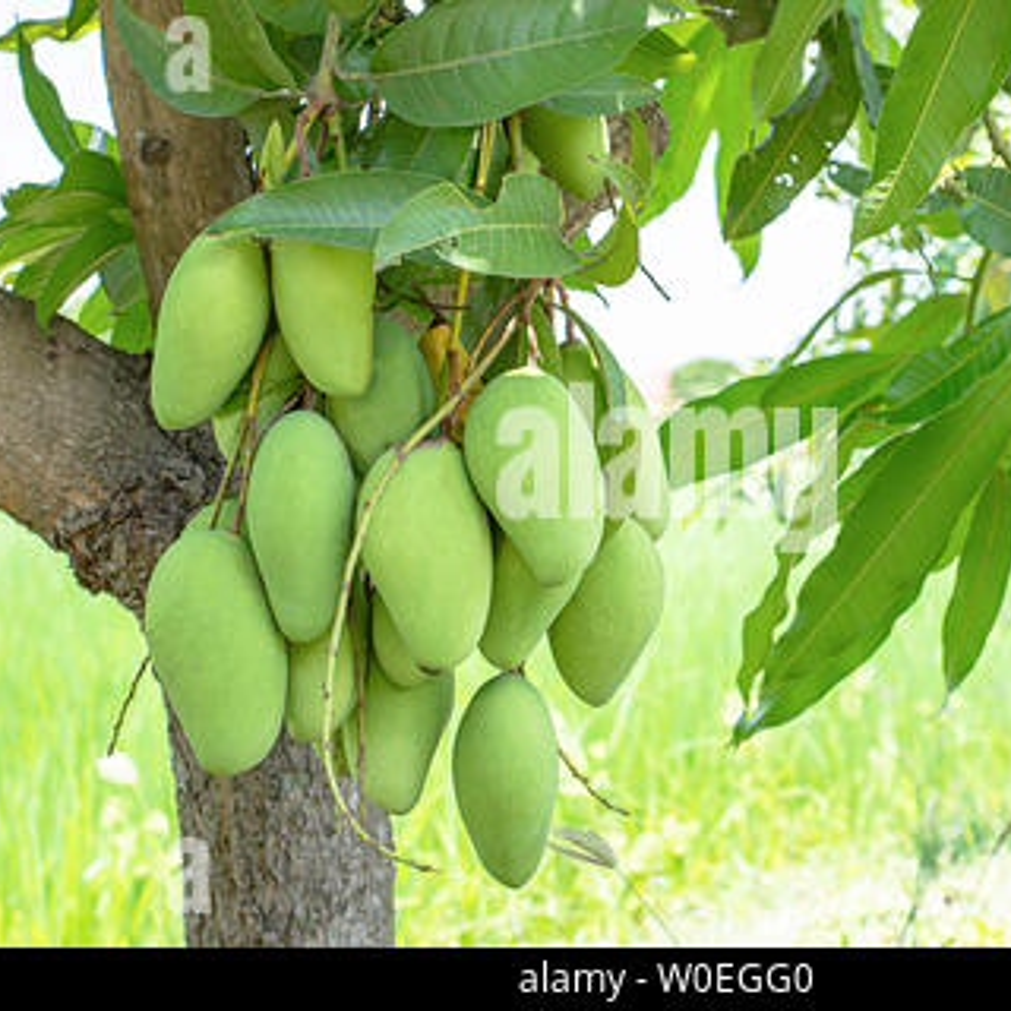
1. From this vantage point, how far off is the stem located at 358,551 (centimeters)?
107.1 centimeters
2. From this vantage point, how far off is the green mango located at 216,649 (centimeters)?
108.5 centimeters
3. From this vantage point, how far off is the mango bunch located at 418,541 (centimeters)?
106.1 centimeters
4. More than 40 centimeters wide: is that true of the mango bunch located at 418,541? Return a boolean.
false
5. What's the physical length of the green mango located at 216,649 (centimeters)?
11.9 centimeters
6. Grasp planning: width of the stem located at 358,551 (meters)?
0.004 meters
